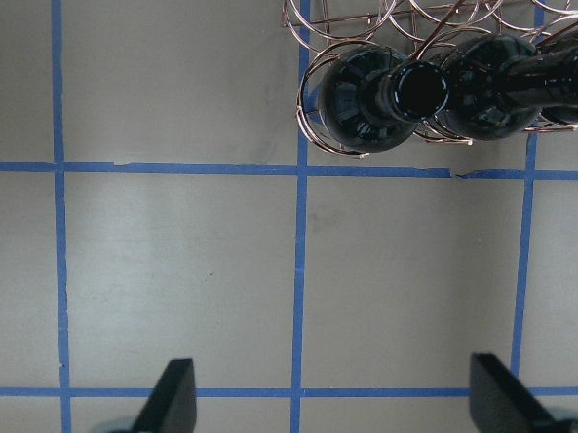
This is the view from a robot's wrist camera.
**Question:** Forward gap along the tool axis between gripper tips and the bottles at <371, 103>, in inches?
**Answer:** 4.4 in.

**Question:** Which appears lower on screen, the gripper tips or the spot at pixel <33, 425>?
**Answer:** The spot at pixel <33, 425>.

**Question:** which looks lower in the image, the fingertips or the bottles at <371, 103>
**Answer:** The fingertips.

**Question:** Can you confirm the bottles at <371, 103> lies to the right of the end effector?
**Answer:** Yes.

